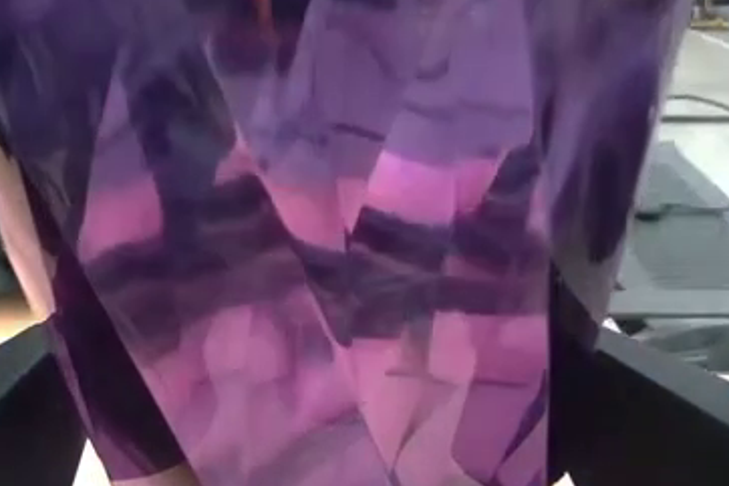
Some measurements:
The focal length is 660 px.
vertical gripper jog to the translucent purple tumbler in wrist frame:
up 48 mm
